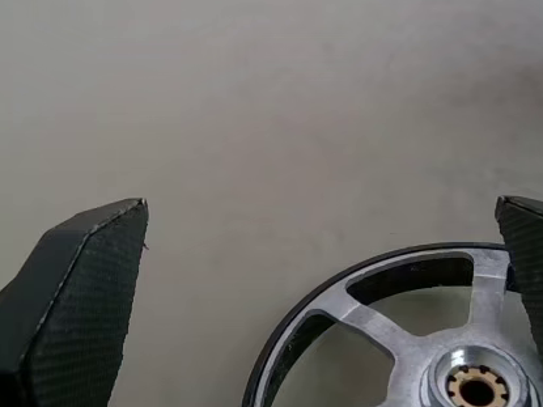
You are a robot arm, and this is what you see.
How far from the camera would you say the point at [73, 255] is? Roughly 6.9 cm
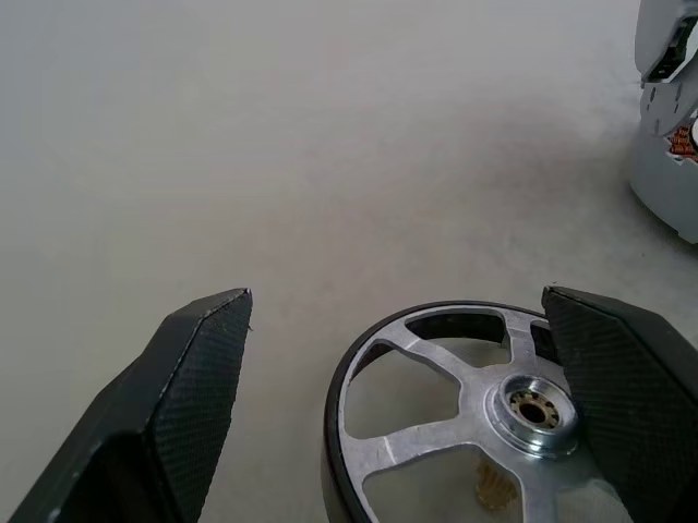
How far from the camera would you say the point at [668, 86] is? Roughly 14.2 cm
